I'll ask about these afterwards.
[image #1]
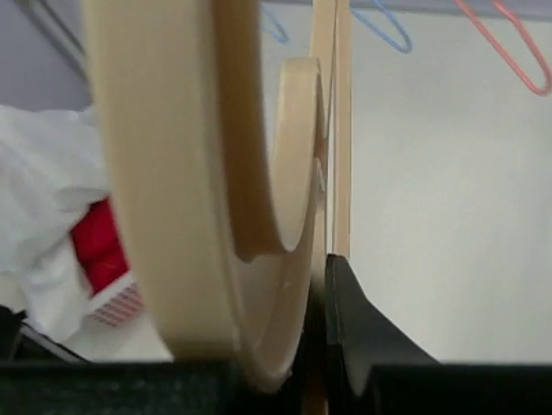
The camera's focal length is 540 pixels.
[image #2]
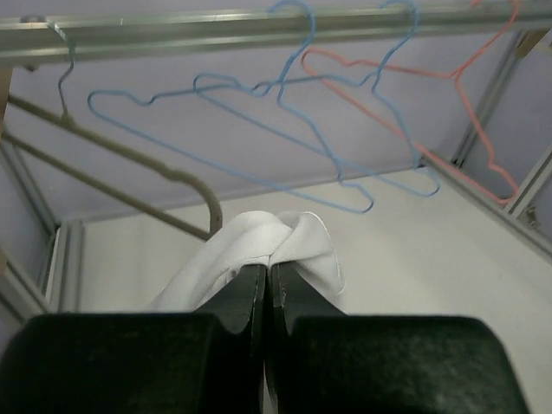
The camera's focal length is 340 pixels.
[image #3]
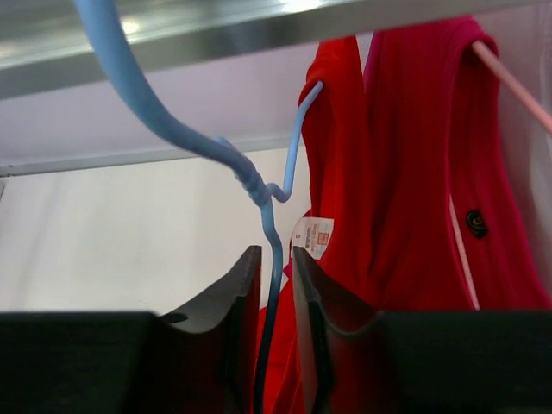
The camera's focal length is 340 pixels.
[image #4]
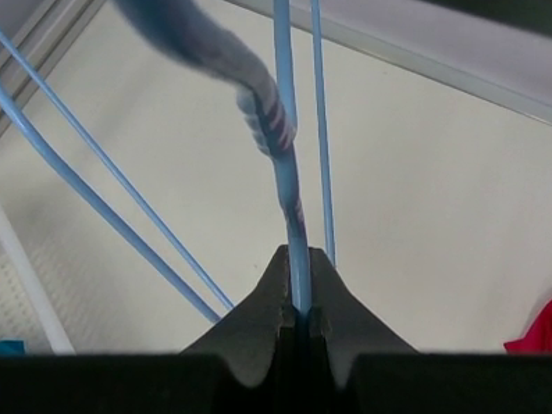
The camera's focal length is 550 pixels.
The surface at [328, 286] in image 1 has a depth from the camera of 11.5 centimeters.
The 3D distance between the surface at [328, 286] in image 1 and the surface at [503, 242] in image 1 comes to 53.9 centimeters.
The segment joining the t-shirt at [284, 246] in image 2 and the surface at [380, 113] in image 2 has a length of 86.2 centimeters.
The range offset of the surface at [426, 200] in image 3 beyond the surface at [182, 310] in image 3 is 15.7 centimeters.
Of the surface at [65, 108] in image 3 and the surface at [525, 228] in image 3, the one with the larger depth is the surface at [65, 108] in image 3.
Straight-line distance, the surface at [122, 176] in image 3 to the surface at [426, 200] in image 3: 60.4 centimeters.
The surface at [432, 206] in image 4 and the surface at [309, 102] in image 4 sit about 17.9 centimeters from each other.
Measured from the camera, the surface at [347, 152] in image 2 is 95.1 centimeters away.
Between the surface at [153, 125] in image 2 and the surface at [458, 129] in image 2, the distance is 88.2 centimeters.
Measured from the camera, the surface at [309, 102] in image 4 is 60.4 centimeters away.
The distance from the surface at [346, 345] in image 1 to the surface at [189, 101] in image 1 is 5.3 centimeters.
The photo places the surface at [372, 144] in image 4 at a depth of 57.7 centimeters.
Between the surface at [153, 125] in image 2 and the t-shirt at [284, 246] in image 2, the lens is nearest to the t-shirt at [284, 246] in image 2.
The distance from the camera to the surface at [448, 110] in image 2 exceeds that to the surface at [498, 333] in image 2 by 32.6 centimeters.
